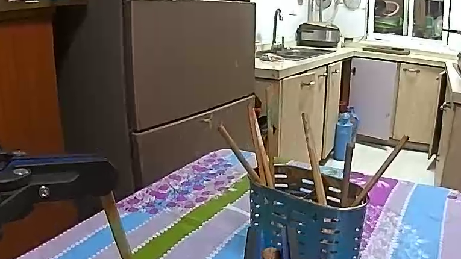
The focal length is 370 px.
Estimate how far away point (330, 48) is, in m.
3.06
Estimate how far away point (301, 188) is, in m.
0.48
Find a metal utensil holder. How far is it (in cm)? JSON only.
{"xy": [329, 232], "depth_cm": 39.1}
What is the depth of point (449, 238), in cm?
54.6
